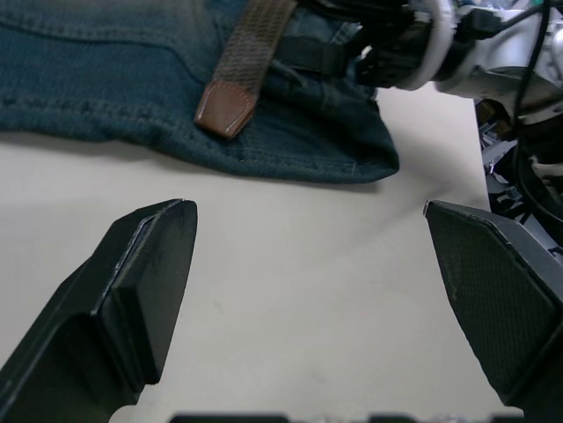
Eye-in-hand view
Prompt: Depth check: which is nearer the camera, the spot at column 134, row 169 or the spot at column 292, row 110?
Response: the spot at column 134, row 169

Prompt: Please determine how far apart the spot at column 134, row 169 and the spot at column 117, row 244 are. Roughly is fine.
Response: 121 millimeters

Prompt: Estimate the distance from the camera to the spot at column 230, row 39. Roughly is fine.
Response: 229 millimeters

